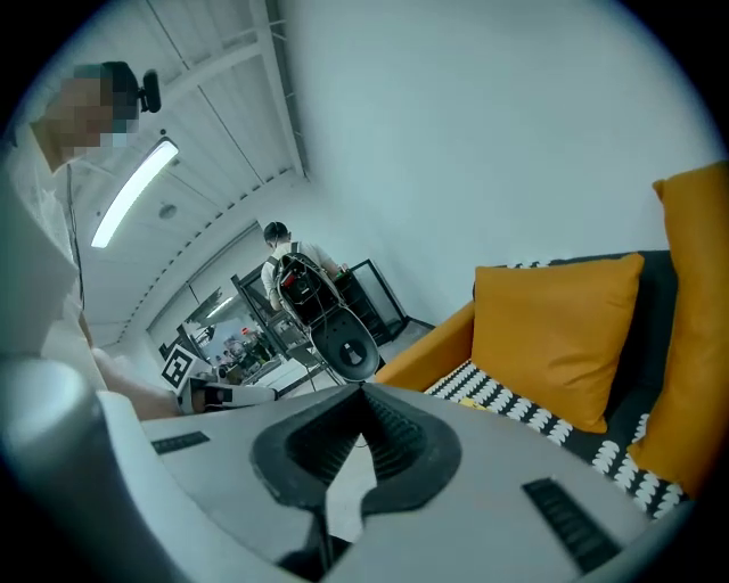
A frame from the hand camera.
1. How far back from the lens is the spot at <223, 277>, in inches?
81.1 inches
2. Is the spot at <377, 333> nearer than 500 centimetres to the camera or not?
Yes
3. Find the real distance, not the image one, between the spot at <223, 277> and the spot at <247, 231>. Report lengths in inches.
29.1 inches
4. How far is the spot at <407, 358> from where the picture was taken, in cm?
67.5 centimetres
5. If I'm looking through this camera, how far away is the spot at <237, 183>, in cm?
159.4 centimetres
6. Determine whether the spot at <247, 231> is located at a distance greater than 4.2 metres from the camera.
No
